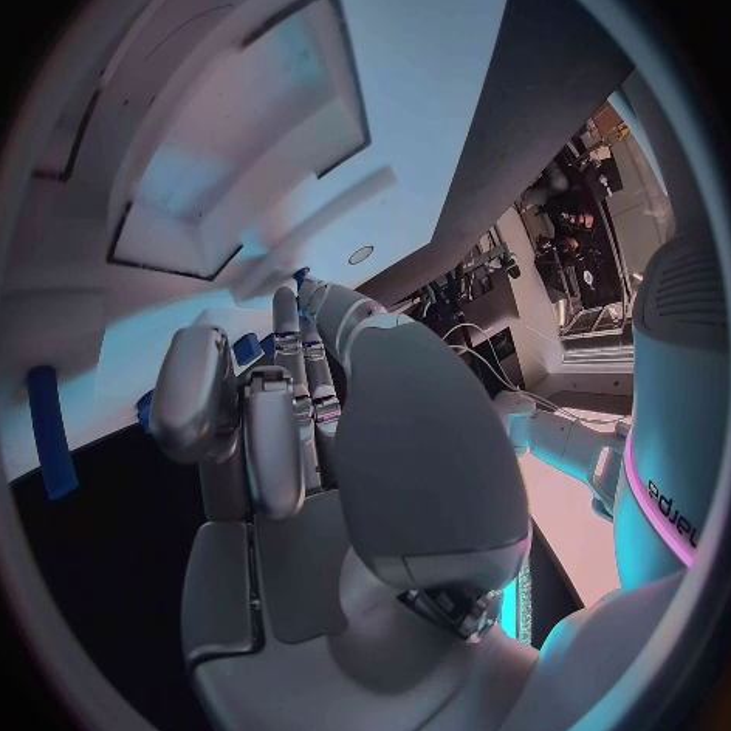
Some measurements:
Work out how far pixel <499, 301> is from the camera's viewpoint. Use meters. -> 1.268 m, roughly.
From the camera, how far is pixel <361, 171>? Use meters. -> Looks like 0.082 m.
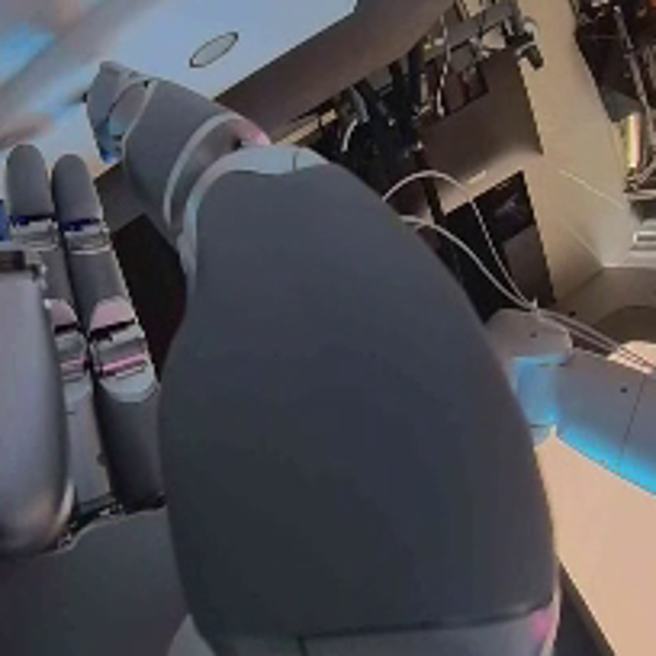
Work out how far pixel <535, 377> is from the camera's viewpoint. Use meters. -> 0.460 m, roughly.
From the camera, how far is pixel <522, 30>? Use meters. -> Looks like 1.269 m.
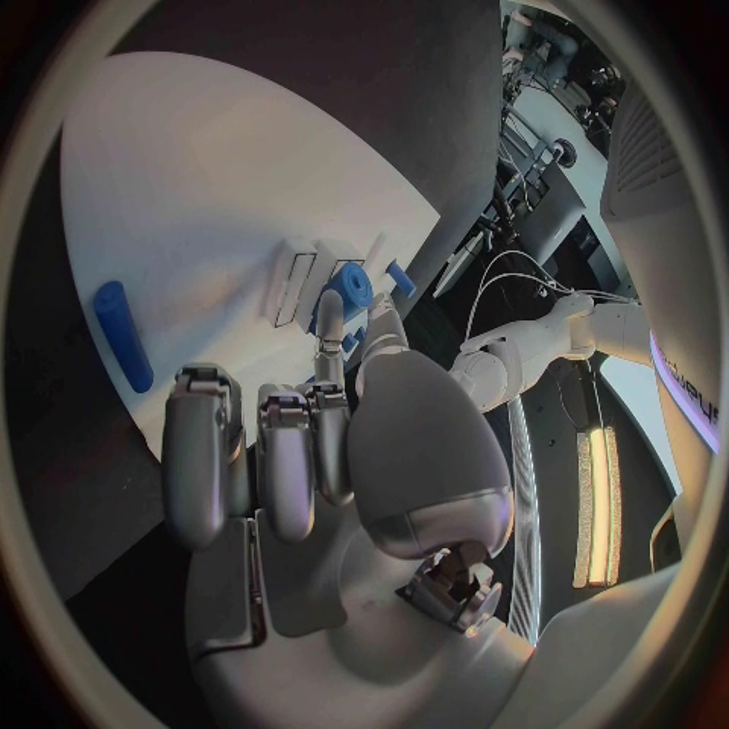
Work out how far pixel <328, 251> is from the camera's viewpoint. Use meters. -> 0.136 m, roughly.
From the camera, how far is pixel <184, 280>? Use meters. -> Looks like 0.077 m.
